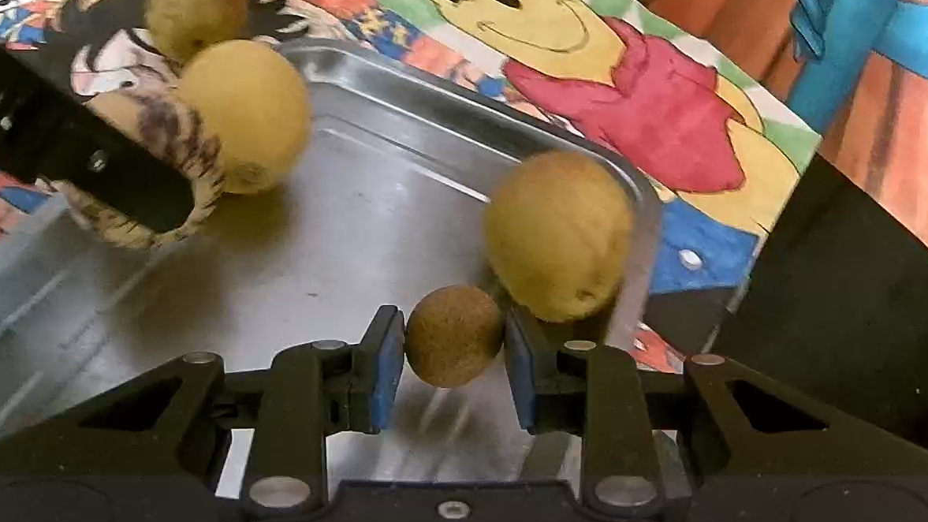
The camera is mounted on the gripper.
- Tell me how far into the scene the tray seen at (54,318) sits, measured from the camera. Use cm. Tell me briefly.
- The depth is 15.6 cm.
- Check whether the width of the oval fruit seen at (558,221) is under 8.3 cm. Answer yes or no.
- Yes.
- please estimate depth for the oval fruit seen at (558,221)
Use cm. Tell me briefly.
- 17.9 cm.
